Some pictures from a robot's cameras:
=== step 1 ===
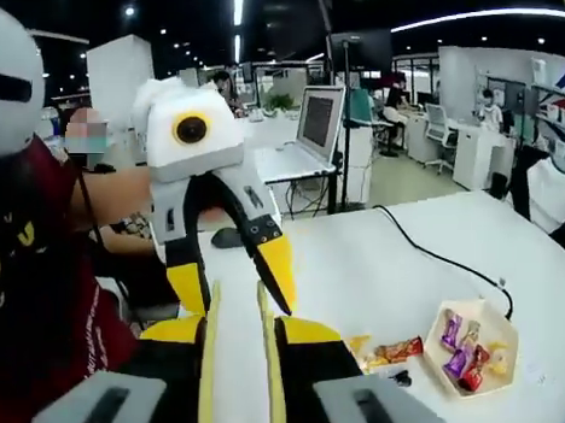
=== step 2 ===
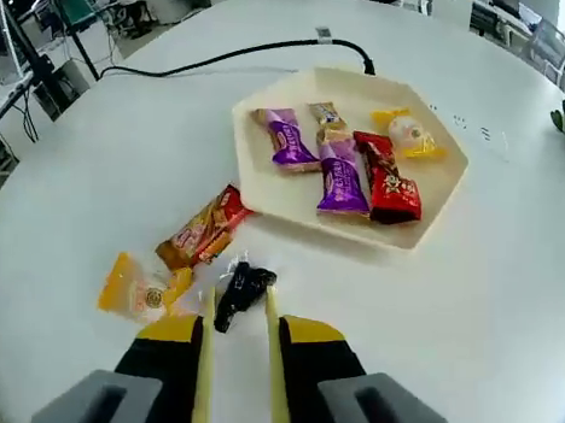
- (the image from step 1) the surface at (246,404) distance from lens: 27 centimetres
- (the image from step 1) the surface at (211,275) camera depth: 53 centimetres
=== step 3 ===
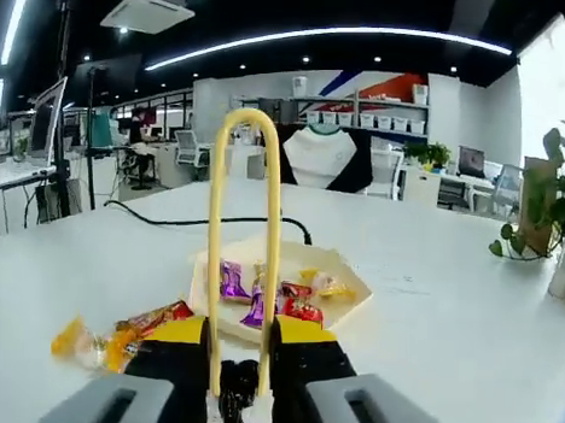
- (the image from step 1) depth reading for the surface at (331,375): 7 centimetres
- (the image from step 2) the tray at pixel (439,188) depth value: 18 centimetres
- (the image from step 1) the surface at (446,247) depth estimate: 57 centimetres
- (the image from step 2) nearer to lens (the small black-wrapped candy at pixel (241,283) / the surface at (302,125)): The small black-wrapped candy at pixel (241,283)
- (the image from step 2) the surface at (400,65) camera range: 31 centimetres
